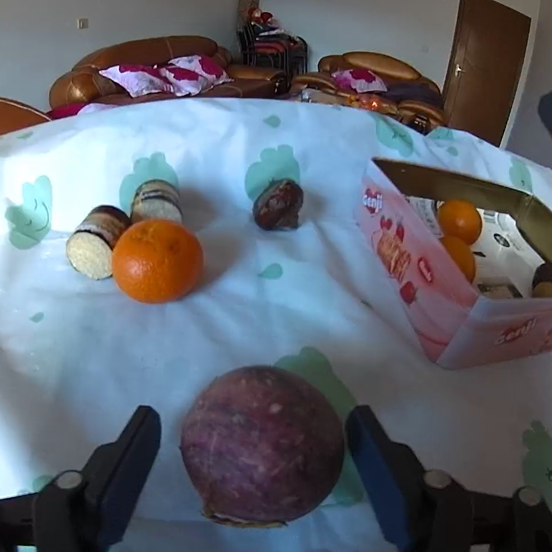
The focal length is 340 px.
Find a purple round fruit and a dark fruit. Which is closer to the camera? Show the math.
Purple round fruit: at (262, 448), depth: about 8.7 cm
Dark fruit: at (277, 205), depth: about 20.1 cm
Compare the depths: 8.7 < 20.1
Closer to the camera: purple round fruit
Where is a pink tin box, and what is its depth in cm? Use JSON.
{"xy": [514, 328], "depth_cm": 13.7}
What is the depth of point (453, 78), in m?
2.745
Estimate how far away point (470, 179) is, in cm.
23.4
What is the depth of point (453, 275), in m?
0.138
